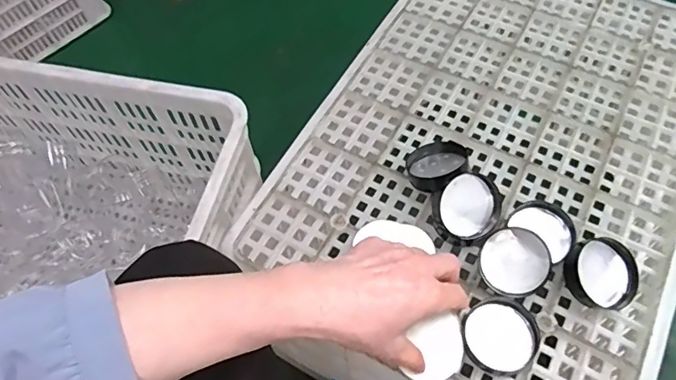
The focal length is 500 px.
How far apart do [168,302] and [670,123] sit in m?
0.555

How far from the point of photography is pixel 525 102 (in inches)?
23.15

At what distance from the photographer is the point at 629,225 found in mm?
506

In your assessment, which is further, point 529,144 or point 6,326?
point 529,144

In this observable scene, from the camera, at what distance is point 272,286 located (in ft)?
1.162

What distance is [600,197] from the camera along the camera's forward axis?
20.58 inches

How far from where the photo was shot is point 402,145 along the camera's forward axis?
56.7 centimetres

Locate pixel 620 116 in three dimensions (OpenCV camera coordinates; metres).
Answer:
(0.321, -0.084, 0.570)

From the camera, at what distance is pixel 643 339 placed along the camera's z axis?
444 millimetres

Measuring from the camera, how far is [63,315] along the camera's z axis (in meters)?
0.330

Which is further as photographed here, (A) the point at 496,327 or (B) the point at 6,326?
(A) the point at 496,327

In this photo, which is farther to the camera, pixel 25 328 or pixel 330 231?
pixel 330 231

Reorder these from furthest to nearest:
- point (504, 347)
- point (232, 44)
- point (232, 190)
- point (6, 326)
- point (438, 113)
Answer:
point (232, 44) > point (232, 190) > point (438, 113) > point (504, 347) > point (6, 326)

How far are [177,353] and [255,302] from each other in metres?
0.060

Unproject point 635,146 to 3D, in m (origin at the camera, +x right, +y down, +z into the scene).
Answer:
(0.326, -0.047, 0.549)

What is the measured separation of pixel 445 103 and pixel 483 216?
164 mm

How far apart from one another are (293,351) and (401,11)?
0.488 m

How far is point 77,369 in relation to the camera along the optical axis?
318mm

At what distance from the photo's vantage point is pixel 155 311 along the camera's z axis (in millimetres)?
341

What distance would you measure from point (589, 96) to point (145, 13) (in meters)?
1.484

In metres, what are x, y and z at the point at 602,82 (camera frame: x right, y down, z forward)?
(0.315, -0.128, 0.597)

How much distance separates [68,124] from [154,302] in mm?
576

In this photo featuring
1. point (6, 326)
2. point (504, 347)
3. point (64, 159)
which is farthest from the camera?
point (64, 159)
